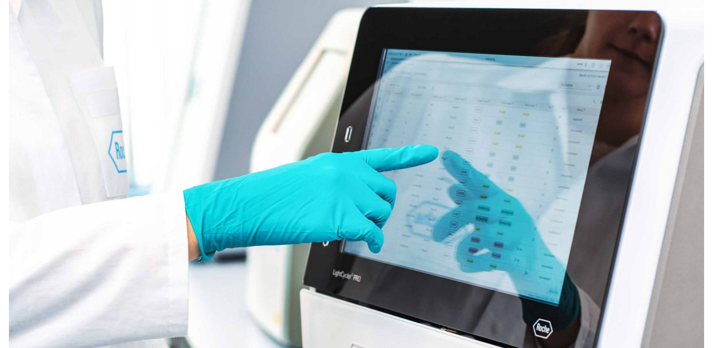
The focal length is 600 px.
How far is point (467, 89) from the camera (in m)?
0.49
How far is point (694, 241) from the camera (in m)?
0.46
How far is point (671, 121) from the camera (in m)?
0.41
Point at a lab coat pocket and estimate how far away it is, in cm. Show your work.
Position in the image: (103, 124)
Opposite edges: (90, 68), (121, 195)
Size in the image = √((121 − 90)² + (195 − 68)²) = 131 px
True size ≈ 13.3 cm
Depth = focal length × true size ÷ size in the image = 600 × 13.3 ÷ 131 = 60.9 cm
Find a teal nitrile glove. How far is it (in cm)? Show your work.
Position in the image: (303, 200)
Opposite edges: (192, 224), (435, 157)
Size in the image = √((435 − 192)² + (224 − 157)²) = 252 px
True size ≈ 20.4 cm
Depth = focal length × true size ÷ size in the image = 600 × 20.4 ÷ 252 = 48.6 cm
